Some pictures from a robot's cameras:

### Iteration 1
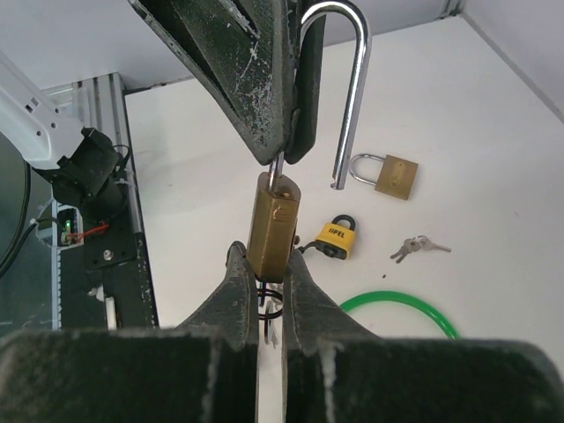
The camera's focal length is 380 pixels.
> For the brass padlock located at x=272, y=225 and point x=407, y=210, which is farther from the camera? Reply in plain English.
As for the brass padlock located at x=272, y=225 and point x=407, y=210, the farther away is point x=407, y=210.
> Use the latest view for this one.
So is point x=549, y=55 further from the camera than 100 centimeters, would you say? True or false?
false

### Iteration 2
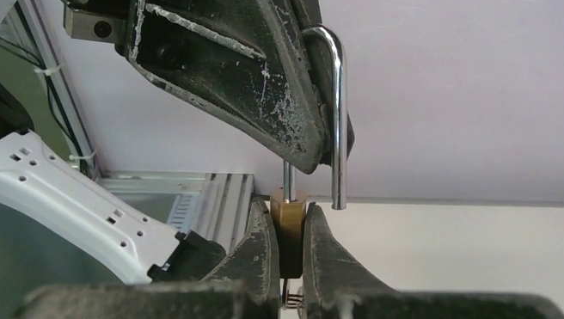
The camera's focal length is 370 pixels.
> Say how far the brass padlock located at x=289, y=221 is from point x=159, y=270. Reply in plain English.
A straight line from the brass padlock located at x=289, y=221 to point x=159, y=270 would be 28.4 centimeters long.
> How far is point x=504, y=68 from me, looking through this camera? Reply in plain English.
Point x=504, y=68 sits 55.9 centimeters from the camera.
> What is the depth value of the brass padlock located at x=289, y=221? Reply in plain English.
The depth at the brass padlock located at x=289, y=221 is 11.9 centimeters.
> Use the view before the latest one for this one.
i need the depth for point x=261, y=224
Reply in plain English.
The distance between the camera and point x=261, y=224 comes out to 11.3 centimeters.
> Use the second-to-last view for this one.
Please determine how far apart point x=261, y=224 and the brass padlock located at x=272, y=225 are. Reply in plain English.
The distance of point x=261, y=224 from the brass padlock located at x=272, y=225 is about 0.5 centimeters.
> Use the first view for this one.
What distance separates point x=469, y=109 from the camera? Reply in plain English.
Point x=469, y=109 has a depth from the camera of 65.9 centimeters.
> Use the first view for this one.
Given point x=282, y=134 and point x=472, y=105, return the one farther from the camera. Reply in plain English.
As for point x=282, y=134 and point x=472, y=105, the farther away is point x=472, y=105.
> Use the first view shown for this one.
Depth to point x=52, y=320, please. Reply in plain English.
Point x=52, y=320 has a depth from the camera of 48.6 centimeters.
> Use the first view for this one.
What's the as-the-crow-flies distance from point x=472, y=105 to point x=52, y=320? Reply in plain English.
The 3D distance between point x=472, y=105 and point x=52, y=320 comes to 73.2 centimeters.
